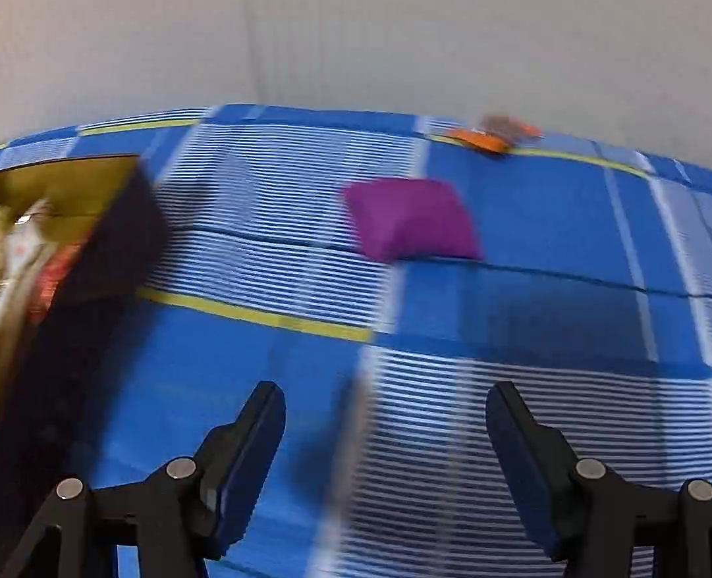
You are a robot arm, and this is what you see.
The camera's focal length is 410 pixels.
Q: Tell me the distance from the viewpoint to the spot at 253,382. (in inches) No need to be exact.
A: 6in
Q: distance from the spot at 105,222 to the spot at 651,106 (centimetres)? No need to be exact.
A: 38cm
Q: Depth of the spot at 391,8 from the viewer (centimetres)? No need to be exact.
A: 24cm
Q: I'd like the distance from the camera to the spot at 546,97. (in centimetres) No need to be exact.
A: 26cm
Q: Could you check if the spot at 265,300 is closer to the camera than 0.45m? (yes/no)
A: yes
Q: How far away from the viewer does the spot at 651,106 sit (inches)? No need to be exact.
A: 9in
